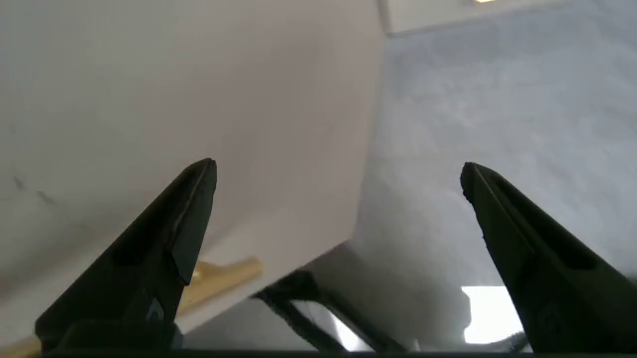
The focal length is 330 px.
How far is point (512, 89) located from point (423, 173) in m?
0.234

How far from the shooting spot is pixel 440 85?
2.222ft

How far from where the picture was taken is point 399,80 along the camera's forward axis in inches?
27.71

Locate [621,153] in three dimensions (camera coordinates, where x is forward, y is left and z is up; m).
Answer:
(0.580, -0.548, 0.043)

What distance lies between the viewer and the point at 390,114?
2.318 feet

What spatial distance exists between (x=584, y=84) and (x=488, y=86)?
0.163m

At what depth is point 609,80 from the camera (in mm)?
588

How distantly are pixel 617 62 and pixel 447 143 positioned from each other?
1.055 ft

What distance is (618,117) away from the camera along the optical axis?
0.580m

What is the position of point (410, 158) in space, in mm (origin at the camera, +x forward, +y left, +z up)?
(691, -199, 40)

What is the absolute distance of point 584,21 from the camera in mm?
605

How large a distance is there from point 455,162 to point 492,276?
0.798 ft

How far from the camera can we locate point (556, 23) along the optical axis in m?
0.618

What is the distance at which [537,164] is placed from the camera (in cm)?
61.6

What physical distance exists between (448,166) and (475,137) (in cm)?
7.7

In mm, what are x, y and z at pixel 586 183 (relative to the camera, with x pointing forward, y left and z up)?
(592, -496, -11)

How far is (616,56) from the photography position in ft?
1.928

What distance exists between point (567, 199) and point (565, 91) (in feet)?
0.664
